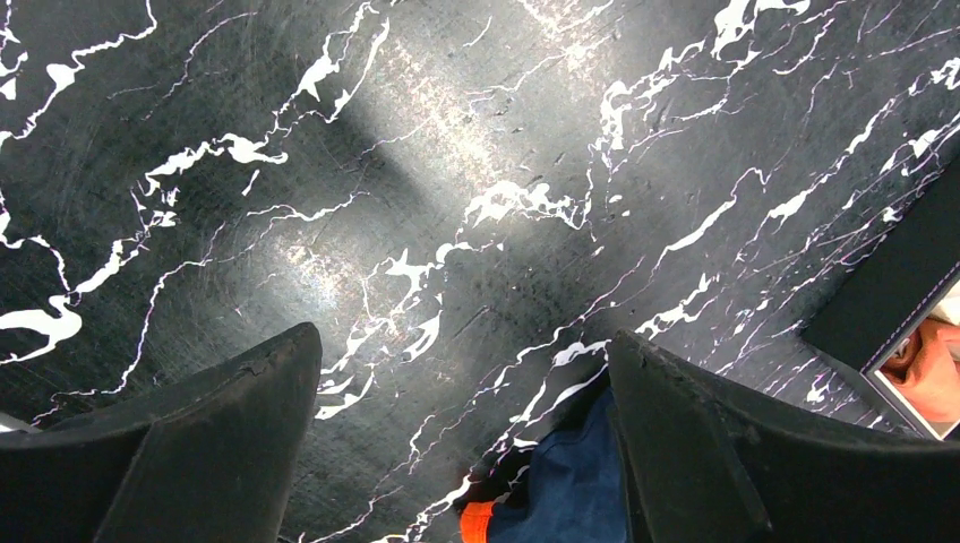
[request] The box seen at x=877, y=325 stays put; if you carried the cloth seen at x=574, y=514 there, would you move it right or left across the image?
[reply] right
[request] which way does the cloth seen at x=574, y=514 move in the image to get to the box seen at x=877, y=325, up or down?
[reply] up
